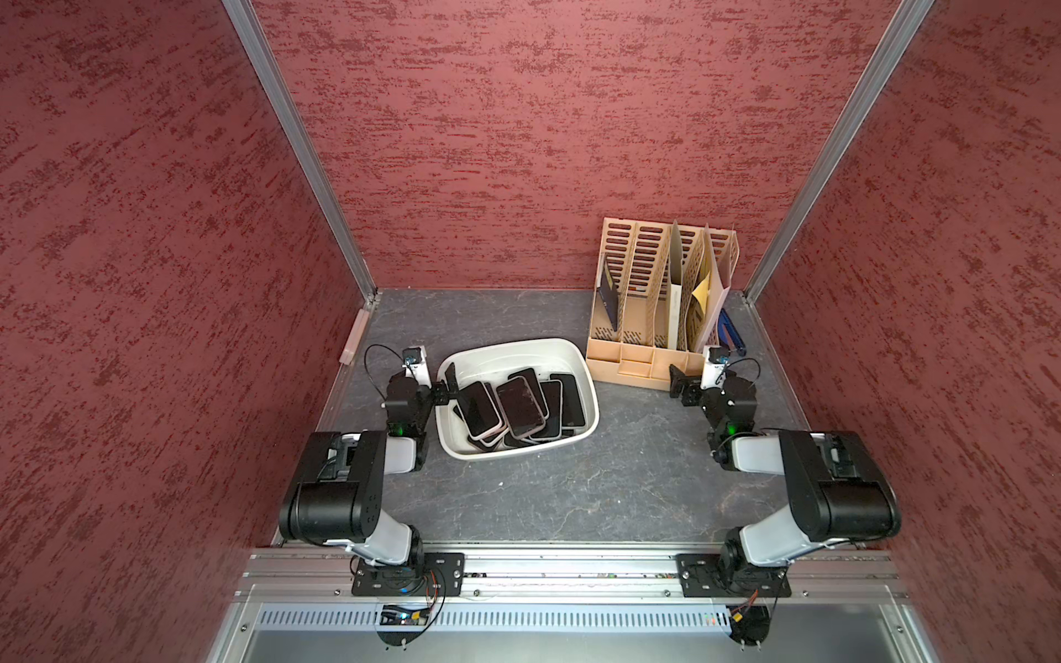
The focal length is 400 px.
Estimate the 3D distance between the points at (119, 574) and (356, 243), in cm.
82.3
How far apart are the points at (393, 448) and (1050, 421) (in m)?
0.909
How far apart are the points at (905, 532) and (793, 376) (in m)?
0.419
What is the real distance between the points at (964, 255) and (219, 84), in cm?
127.4
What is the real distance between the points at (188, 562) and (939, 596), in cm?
124.1
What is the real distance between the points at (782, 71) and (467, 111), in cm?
64.3
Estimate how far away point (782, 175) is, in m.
0.984
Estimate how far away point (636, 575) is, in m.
0.769
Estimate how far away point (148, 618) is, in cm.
57.3
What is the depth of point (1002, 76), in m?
0.591
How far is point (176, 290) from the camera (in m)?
0.611
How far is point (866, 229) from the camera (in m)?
0.836
